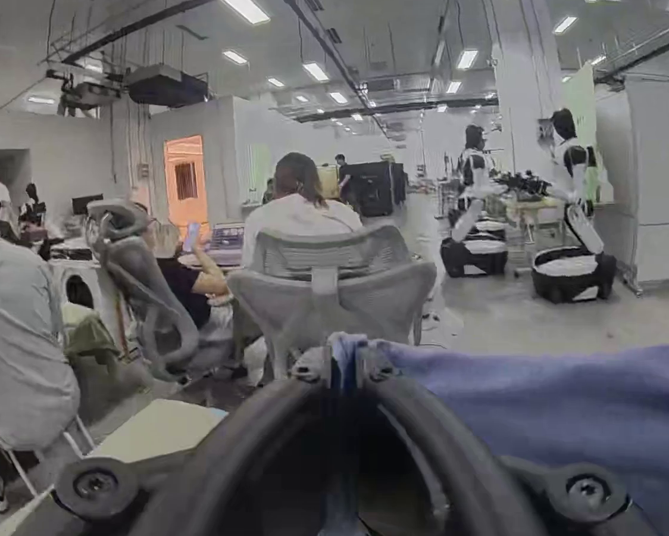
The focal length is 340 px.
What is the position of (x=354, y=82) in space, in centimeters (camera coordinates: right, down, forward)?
(46.4, -431.2, 708.7)

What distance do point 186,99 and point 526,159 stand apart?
6620mm

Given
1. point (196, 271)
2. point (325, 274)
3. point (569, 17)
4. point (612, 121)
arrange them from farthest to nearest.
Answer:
point (569, 17), point (612, 121), point (196, 271), point (325, 274)

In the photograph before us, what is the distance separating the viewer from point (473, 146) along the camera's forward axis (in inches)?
123.00

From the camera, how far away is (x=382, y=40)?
666.2cm

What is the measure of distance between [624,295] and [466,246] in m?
1.619

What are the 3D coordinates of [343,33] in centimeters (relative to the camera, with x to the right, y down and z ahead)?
(18.3, -531.6, 646.5)

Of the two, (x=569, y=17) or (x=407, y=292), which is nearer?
(x=407, y=292)

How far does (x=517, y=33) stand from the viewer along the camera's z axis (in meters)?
4.078

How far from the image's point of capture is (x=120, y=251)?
3.476 feet

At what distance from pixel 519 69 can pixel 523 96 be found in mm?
456

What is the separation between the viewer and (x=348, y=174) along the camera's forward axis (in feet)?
22.945

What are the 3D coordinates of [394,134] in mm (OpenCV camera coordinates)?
(1378, -2983, 7156)

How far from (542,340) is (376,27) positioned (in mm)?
7225

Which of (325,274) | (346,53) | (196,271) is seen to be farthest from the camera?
(346,53)

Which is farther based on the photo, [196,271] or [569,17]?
[569,17]

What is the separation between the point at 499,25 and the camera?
163.83 inches

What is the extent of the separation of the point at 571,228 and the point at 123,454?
9.998ft

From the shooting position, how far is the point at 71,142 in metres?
5.205

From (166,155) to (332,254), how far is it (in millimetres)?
7304

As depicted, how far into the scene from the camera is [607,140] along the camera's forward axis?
7.697 feet

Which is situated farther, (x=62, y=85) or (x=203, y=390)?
(x=62, y=85)

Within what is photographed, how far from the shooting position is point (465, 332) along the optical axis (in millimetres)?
2253
